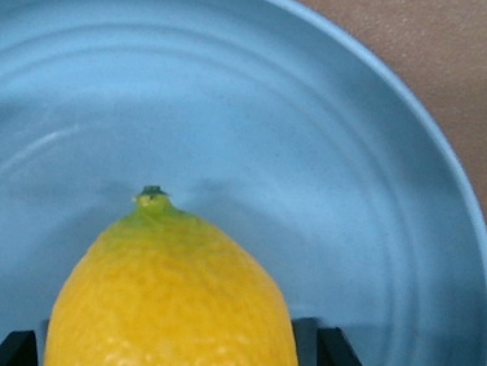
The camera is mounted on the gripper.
After spinning the image half a turn, is the yellow lemon at pixel 169,335 on the right-hand side?
yes
Nudging the yellow lemon at pixel 169,335 so it sits further from the image's vertical centre line means moving it which way, left or right?
left
